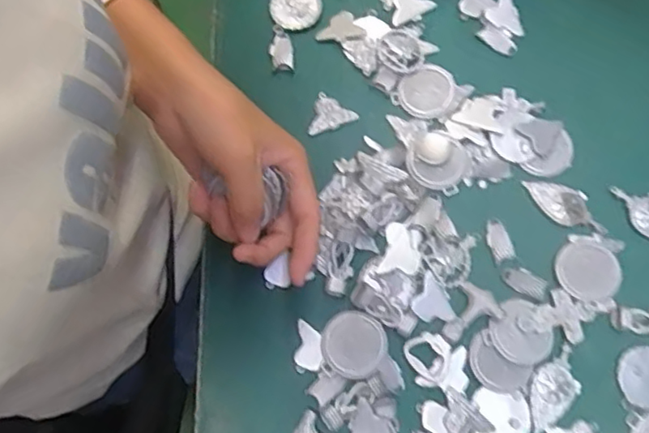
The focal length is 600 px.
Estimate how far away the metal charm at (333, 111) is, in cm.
42.3
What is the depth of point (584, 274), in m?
0.389
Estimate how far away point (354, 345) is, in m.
0.375
